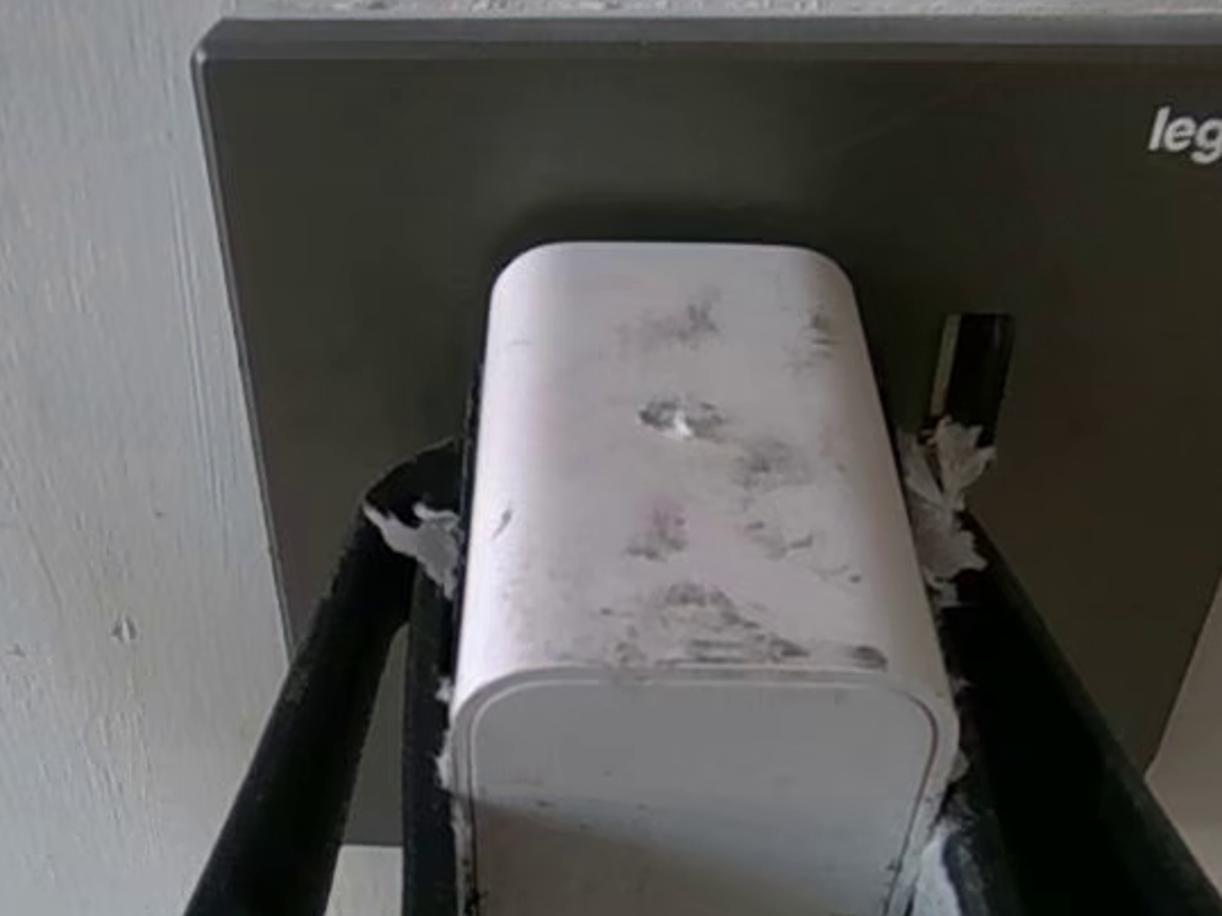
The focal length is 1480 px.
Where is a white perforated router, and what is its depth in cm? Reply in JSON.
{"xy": [701, 731], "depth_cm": 8.7}
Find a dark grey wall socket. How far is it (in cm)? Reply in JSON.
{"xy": [1025, 168], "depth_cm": 10.8}
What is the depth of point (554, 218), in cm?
11.3
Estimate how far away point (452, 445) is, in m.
0.123
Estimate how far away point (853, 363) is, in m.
0.105
